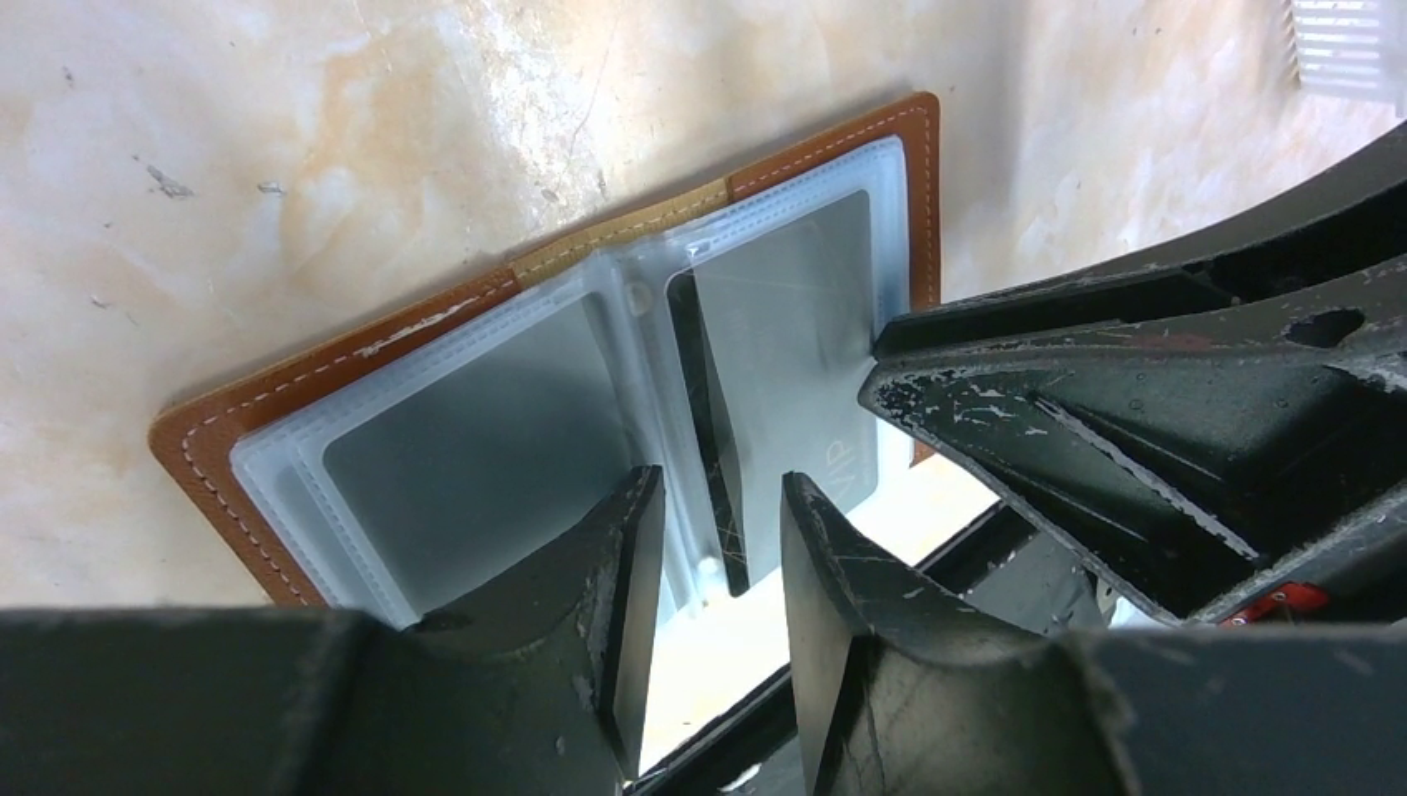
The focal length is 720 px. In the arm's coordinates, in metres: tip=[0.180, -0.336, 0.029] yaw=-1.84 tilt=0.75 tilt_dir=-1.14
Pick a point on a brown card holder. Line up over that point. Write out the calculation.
Brown card holder: at (198, 430)
Where the gripper would land: (684, 468)
Offset right in the image ≈ -0.082 m
Offset up in the image ≈ 0.031 m
Image right, in the arm's axes = (cos(yaw), sin(yaw)) = (cos(-1.84), sin(-1.84)) = (-0.266, -0.964)
Image up, in the arm's axes = (-sin(yaw), cos(yaw)) = (0.964, -0.266)
Move = offset right · image right + offset up · image up = -0.082 · (-0.266, -0.964) + 0.031 · (0.964, -0.266) = (0.052, 0.071) m
Target = tip + move = (0.180, -0.336) + (0.052, 0.071) = (0.232, -0.265) m
Distance to move = √(0.052² + 0.071²) = 0.088 m
Already lined up (within 0.02 m)? 0.088 ≥ 0.02, so no
